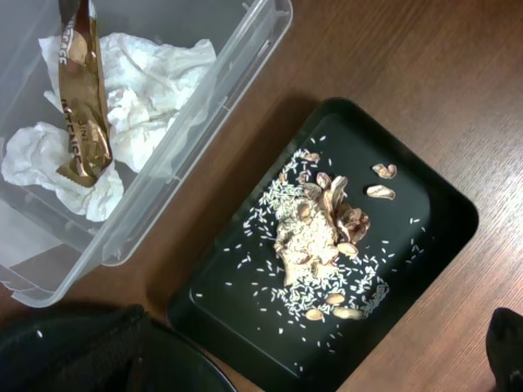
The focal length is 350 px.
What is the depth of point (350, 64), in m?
0.344
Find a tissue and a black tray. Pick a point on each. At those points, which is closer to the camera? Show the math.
Tissue: pixel (46, 163), depth ≈ 31.8 cm
Black tray: pixel (428, 235), depth ≈ 36.6 cm
Compare the depths: 31.8 < 36.6
Closer: tissue
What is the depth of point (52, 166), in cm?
31.7
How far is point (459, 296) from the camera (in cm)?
38.1
